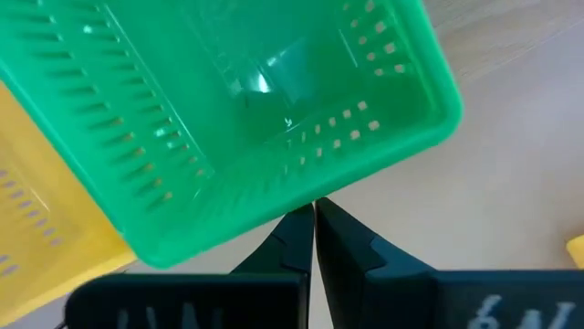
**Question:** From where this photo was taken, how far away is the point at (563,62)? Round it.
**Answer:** I'd say 17 cm.

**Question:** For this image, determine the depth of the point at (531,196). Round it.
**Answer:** It's about 20 cm away.

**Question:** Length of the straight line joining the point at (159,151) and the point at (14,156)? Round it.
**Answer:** 12 cm

